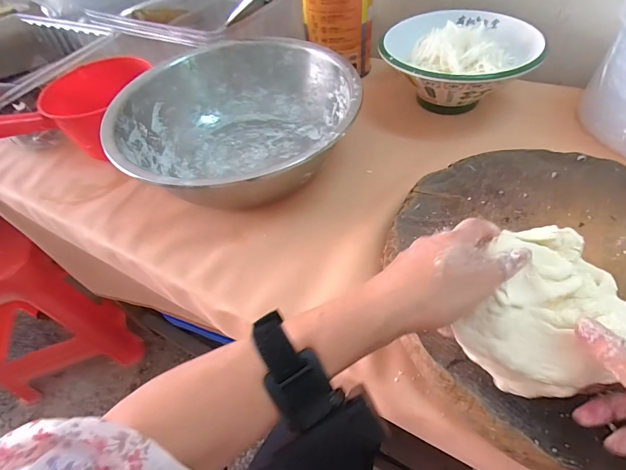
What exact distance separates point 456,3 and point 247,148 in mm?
465

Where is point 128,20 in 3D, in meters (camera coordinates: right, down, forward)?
(-0.359, -0.417, 0.680)

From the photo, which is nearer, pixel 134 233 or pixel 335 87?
pixel 134 233

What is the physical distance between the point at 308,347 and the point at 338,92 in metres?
0.42

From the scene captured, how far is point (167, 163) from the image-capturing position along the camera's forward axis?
54.6cm

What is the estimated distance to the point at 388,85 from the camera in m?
0.63

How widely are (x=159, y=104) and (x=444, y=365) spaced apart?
1.787 ft

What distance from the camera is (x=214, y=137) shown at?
1.958 feet

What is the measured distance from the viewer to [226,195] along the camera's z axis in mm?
408

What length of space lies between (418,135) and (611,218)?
0.845 ft

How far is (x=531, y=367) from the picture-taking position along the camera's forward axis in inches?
9.57

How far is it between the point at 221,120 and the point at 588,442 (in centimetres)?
62.1

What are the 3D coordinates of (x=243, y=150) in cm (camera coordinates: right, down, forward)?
(-11.4, -13.8, 57.2)

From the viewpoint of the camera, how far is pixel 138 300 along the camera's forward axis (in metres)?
0.80

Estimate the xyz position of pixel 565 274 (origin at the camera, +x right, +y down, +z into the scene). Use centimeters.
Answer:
(19.4, 3.1, 26.8)

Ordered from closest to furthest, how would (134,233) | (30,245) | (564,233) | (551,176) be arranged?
(564,233), (551,176), (134,233), (30,245)

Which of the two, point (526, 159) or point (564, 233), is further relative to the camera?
point (526, 159)

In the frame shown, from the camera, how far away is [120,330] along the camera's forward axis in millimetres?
1125

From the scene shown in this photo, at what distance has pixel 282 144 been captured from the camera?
0.57 meters

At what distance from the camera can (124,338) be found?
1.15 m

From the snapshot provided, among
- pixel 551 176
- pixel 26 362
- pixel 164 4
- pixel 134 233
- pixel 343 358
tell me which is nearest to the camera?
pixel 343 358

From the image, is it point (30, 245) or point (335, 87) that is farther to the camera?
point (30, 245)

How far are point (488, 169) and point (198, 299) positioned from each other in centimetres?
38.8
